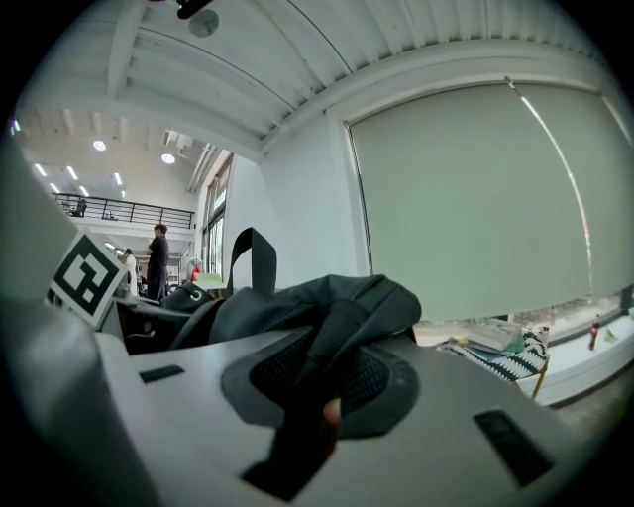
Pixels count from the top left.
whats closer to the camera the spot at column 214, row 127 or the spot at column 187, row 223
spot at column 214, row 127
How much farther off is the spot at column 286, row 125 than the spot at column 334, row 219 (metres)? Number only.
0.38
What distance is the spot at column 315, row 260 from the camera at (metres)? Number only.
1.47
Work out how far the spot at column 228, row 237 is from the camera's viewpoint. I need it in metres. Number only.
2.88
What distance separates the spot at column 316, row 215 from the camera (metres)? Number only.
1.55
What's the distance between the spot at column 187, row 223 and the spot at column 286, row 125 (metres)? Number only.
7.58
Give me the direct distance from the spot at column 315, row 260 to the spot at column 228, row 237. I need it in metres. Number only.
2.38
